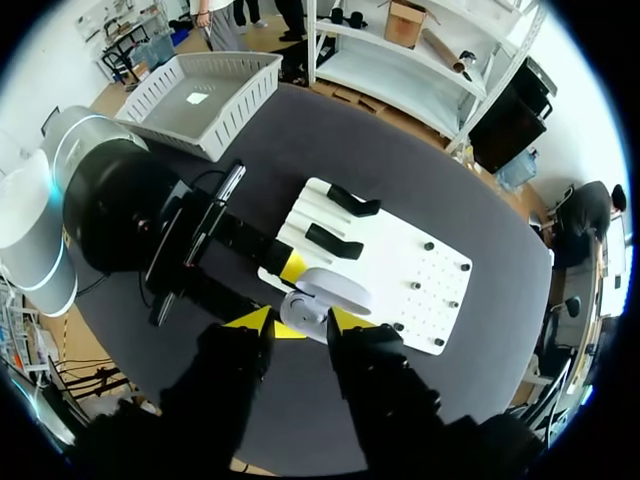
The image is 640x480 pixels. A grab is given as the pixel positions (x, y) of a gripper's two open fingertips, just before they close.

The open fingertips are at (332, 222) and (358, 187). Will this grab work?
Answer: Yes

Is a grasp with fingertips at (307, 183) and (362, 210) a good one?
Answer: No

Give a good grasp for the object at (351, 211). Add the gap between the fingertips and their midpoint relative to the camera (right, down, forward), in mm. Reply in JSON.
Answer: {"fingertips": [[346, 224], [357, 189]], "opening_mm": 53, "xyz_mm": [59, -36, 278]}

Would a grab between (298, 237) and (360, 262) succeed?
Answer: Yes

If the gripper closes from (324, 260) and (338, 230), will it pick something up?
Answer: Yes

